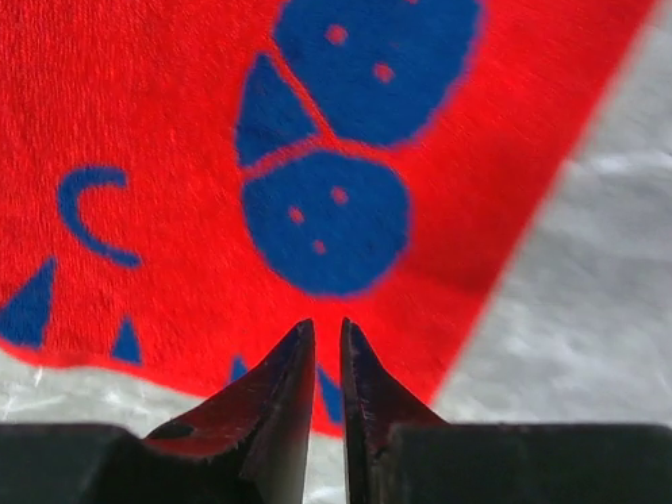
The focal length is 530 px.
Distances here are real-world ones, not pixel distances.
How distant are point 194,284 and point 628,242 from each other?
0.485ft

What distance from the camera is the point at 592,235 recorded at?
159 millimetres

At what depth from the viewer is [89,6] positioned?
0.490ft

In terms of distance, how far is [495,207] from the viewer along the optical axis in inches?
6.29

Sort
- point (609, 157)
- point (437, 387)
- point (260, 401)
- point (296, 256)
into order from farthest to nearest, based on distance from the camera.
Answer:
point (437, 387) > point (296, 256) > point (609, 157) > point (260, 401)

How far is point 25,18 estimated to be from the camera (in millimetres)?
155

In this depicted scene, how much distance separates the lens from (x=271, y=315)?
7.90 inches

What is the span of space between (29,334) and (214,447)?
0.209m

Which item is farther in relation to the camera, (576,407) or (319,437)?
(319,437)

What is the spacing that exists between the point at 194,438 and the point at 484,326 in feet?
0.442

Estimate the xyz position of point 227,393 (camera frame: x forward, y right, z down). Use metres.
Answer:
(0.093, -0.019, 0.025)

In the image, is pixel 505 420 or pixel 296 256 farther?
pixel 505 420

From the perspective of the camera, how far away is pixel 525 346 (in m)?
0.187

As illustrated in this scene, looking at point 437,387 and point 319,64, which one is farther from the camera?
point 437,387

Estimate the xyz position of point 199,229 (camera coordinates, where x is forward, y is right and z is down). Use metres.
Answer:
(0.185, -0.047, -0.008)

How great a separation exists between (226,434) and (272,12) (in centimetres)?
11.2

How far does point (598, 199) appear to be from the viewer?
15.3cm

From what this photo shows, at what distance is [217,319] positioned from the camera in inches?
8.15

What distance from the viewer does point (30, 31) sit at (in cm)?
15.7

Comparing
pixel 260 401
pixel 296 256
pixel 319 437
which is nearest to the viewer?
pixel 260 401

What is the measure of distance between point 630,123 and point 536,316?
0.069 meters

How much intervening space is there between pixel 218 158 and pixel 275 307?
0.197 ft

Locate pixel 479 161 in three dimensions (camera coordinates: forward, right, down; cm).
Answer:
(15.3, 4.1, -2.6)
